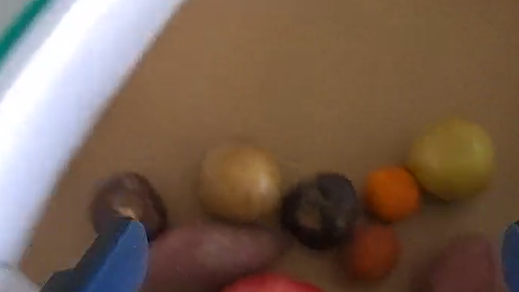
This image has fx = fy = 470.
Operator: Which direction would be a mistaken instruction for sliding from the yellow fruit at x=452, y=159 over to the brown pear in this image, left or right?
Robot: right
Operator: Would pushing the yellow fruit at x=452, y=159 away from the brown pear send it rightward in this image?
Robot: yes
